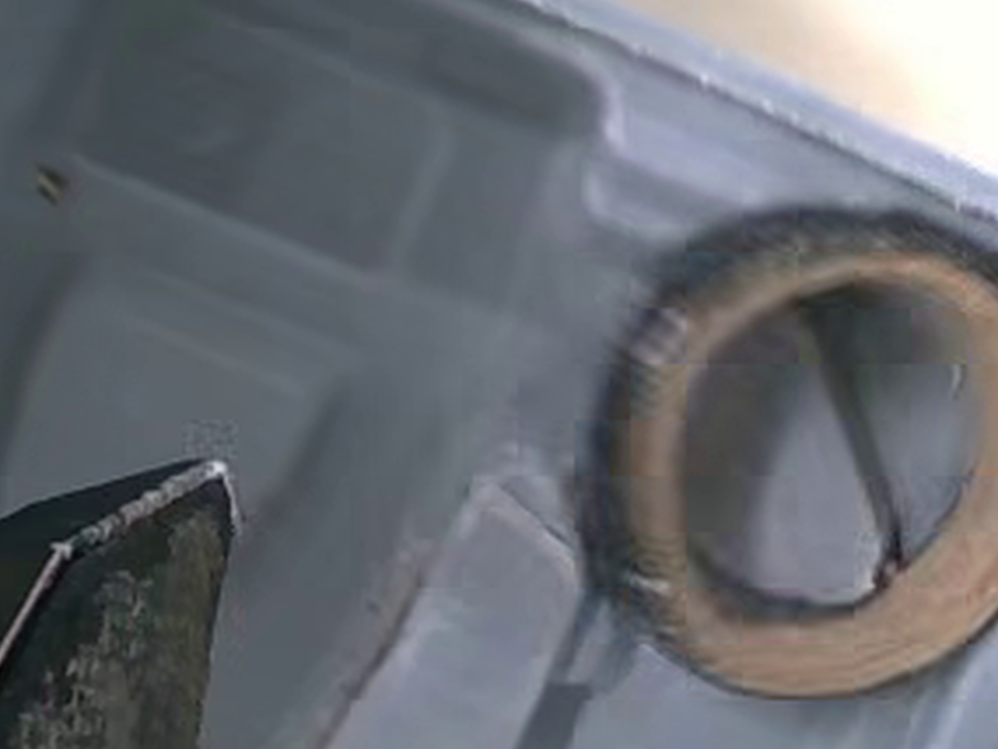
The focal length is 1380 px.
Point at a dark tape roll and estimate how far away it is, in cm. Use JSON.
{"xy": [751, 271], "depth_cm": 11.7}
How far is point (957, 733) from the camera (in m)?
0.13
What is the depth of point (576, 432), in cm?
12.4
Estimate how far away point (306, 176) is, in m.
0.12
